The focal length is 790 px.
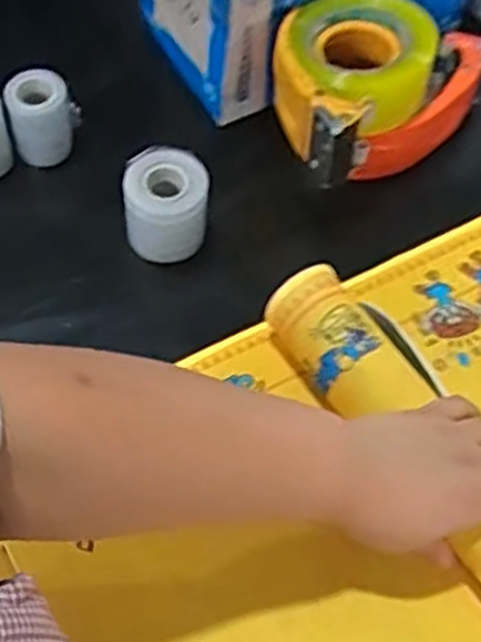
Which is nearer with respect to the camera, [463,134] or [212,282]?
[212,282]

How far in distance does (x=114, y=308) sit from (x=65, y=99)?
18.8 centimetres

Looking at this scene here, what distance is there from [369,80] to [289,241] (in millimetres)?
138

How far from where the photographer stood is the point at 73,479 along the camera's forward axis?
382 millimetres

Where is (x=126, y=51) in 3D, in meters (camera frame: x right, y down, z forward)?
(-0.114, -0.257, 0.817)

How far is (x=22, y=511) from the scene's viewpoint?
14.95 inches

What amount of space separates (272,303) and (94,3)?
485 mm

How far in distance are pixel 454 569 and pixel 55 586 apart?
263 mm

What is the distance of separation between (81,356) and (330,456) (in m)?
0.150

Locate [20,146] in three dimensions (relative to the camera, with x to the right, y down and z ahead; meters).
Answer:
(-0.199, -0.153, 0.730)

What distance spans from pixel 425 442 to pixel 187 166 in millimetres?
312

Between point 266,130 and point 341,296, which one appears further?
point 266,130

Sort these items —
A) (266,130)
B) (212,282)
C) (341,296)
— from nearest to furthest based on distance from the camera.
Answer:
1. (341,296)
2. (212,282)
3. (266,130)

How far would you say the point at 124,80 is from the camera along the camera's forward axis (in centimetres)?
80.8

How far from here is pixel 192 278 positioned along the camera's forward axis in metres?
0.690

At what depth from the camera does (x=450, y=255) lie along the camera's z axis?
2.200 feet

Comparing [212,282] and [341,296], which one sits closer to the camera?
[341,296]

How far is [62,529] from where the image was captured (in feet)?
1.298

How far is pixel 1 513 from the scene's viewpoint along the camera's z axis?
14.85 inches

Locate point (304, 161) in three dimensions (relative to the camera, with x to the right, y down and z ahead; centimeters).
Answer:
(4.9, -12.5, 68.5)

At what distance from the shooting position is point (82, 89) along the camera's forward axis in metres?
0.786

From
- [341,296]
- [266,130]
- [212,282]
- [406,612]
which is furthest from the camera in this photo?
[266,130]

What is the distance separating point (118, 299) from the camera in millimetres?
670
